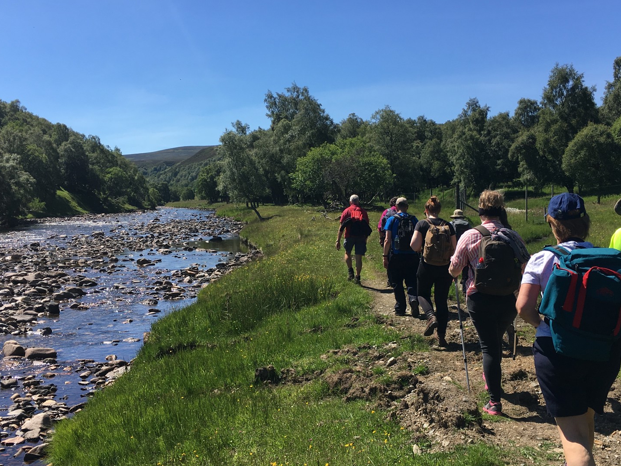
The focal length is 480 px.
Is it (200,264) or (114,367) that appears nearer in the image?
(114,367)

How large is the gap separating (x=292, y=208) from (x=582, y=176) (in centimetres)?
3722

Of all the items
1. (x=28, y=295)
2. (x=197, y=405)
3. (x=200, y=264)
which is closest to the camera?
(x=197, y=405)

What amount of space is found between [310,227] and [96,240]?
2204 cm

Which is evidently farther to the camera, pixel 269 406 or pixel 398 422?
pixel 269 406

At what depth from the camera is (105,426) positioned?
8.32 m

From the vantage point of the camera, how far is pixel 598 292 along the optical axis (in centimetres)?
361

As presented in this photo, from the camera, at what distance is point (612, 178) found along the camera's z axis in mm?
59778

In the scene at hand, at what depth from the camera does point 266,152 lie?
260 feet

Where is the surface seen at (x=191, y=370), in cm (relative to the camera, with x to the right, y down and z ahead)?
(-255, 296, 1026)

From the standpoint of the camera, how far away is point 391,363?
8381mm

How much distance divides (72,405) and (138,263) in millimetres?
21780

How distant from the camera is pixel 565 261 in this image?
3.75m

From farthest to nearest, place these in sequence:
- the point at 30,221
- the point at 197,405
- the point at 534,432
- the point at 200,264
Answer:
the point at 30,221 > the point at 200,264 > the point at 197,405 > the point at 534,432

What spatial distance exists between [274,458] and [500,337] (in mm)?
3295

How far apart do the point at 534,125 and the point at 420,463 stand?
83.6 m

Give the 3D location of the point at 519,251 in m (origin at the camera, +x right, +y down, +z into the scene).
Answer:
(2.62, 0.24, 6.01)

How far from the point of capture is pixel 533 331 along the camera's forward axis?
33.0ft

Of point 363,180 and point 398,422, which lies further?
point 363,180

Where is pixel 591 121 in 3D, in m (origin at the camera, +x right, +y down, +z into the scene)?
(39.06, -15.43, 67.61)

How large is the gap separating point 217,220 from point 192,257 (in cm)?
3969

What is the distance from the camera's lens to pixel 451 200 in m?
55.8

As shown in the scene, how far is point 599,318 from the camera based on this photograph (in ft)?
11.9
